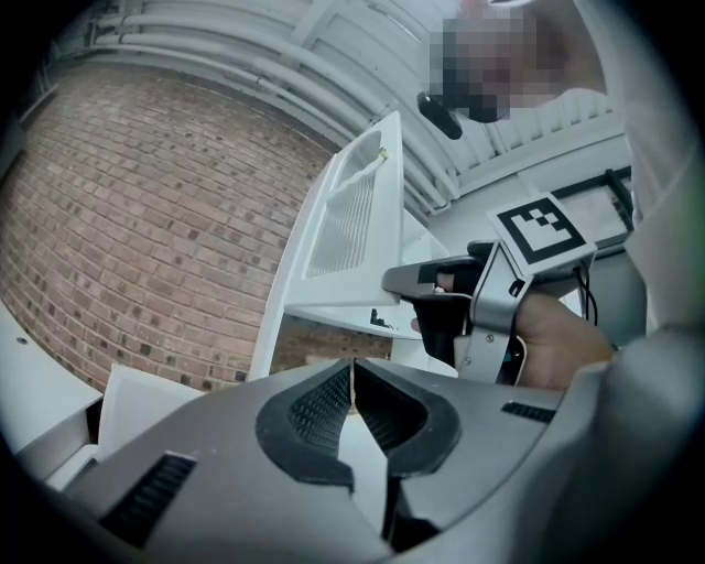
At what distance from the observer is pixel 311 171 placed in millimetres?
918

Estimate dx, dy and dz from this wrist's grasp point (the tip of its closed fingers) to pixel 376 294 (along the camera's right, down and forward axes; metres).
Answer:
(0.023, -0.033, 0.091)

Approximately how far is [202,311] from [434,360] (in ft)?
3.969

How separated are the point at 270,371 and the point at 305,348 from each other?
0.593ft

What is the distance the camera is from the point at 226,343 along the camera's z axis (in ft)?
1.698

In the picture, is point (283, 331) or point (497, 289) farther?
point (283, 331)

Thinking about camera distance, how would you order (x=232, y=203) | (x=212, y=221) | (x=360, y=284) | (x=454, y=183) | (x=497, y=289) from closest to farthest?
(x=497, y=289), (x=360, y=284), (x=212, y=221), (x=232, y=203), (x=454, y=183)

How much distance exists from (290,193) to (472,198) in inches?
68.22

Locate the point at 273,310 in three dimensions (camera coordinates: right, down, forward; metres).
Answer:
(-0.212, 0.089, 0.428)

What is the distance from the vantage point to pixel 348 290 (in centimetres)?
23.9

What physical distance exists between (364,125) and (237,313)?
4.458 feet

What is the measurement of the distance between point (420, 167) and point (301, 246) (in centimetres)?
159.8

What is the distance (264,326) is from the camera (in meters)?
0.472

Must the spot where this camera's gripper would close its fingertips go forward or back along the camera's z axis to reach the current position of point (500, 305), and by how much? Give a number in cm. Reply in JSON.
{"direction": "back", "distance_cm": 3.2}

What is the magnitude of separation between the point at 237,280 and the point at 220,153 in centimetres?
66.4

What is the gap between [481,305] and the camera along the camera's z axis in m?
0.086

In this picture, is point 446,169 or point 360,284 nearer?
point 360,284

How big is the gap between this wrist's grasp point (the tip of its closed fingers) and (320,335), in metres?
0.700

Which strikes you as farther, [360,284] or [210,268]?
[210,268]

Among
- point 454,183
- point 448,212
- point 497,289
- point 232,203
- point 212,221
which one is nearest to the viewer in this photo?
point 497,289

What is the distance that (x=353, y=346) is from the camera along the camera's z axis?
85.6 centimetres

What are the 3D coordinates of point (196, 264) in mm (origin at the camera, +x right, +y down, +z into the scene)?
(-587, -49, 498)

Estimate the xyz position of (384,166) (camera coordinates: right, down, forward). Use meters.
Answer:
(0.067, -0.218, 0.287)

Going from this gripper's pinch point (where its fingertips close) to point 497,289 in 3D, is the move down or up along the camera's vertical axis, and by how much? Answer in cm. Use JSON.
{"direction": "up", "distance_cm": 4.7}

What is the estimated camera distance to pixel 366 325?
538 millimetres

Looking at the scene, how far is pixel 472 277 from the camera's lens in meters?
0.112

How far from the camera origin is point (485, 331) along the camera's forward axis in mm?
91
